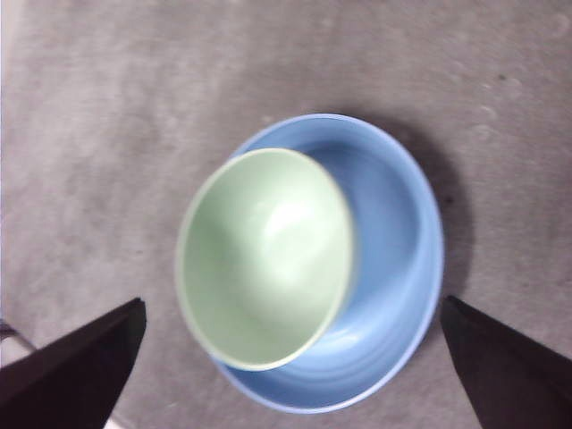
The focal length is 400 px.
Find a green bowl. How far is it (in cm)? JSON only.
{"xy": [264, 246], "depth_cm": 31.8}
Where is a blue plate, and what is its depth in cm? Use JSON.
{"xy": [378, 332], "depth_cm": 26.2}
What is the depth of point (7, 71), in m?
0.685
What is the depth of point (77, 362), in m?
0.090
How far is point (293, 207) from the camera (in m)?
0.306
